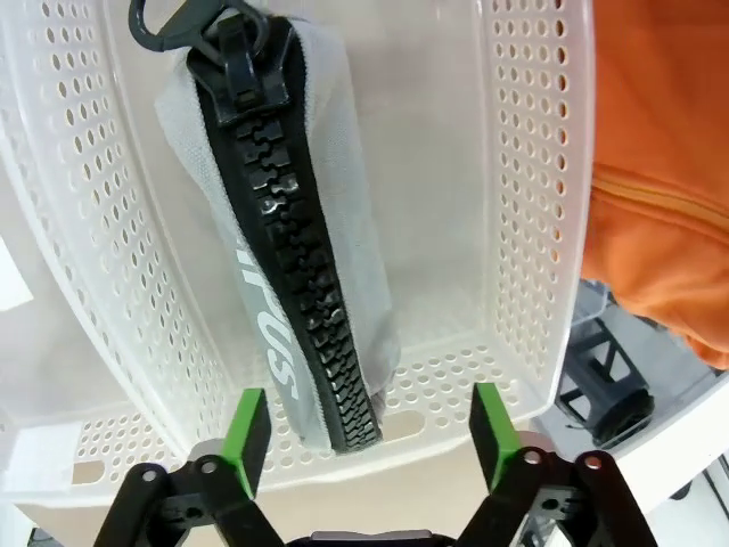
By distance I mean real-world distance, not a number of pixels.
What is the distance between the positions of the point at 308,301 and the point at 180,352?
0.363 ft

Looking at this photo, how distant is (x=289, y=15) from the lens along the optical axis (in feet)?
0.527

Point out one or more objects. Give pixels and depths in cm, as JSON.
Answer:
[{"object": "pouch", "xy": [285, 261], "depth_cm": 12.7}]

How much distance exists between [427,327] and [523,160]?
0.127 meters

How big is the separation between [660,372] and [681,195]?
167.5 cm

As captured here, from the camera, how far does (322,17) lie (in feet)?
0.542

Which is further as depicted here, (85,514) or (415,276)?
(85,514)

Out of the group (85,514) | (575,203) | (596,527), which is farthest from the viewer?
(85,514)

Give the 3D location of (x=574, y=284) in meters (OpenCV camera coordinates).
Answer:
(0.104, 0.003, 0.188)

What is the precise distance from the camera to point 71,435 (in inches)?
9.37

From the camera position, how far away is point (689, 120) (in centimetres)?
14.3

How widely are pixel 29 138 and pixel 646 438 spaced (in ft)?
2.632

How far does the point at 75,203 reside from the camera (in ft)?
0.424

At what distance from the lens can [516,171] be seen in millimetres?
204

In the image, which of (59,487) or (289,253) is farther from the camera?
(59,487)

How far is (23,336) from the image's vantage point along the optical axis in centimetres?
20.8

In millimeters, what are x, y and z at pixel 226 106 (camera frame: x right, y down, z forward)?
(-39, -49, 105)

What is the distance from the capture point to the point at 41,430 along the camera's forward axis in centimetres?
24.3
